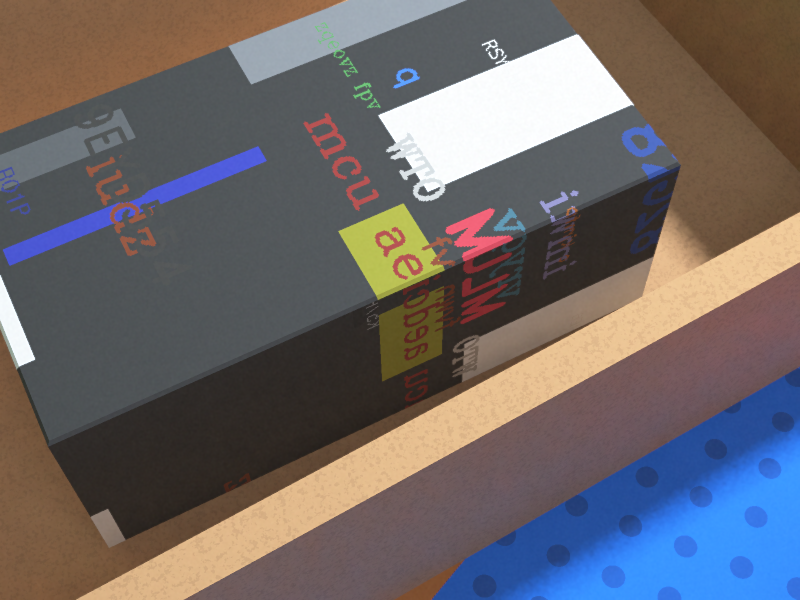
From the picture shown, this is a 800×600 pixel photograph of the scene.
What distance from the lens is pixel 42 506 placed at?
13.28 inches

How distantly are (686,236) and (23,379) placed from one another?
0.656 ft

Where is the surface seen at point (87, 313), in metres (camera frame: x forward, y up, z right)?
(0.292, -0.003, -0.073)

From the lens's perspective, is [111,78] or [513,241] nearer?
[513,241]

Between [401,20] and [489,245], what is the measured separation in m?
0.076

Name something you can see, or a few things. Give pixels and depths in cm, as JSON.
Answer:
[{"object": "box", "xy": [312, 239], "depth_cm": 30.2}]

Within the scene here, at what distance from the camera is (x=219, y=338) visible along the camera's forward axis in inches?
11.34

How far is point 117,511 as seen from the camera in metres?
0.316

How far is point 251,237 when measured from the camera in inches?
11.91

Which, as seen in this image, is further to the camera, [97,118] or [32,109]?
[32,109]

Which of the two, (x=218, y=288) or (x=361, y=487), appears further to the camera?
(x=218, y=288)

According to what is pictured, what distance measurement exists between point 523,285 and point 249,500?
0.306ft

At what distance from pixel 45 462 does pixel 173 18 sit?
145mm

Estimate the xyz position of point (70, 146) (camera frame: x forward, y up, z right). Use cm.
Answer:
(31.7, 3.9, -8.3)

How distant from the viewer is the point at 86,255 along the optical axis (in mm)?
300

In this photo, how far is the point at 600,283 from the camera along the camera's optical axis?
13.63 inches

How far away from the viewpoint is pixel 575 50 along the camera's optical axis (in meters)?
0.332

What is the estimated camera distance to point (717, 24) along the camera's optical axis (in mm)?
395
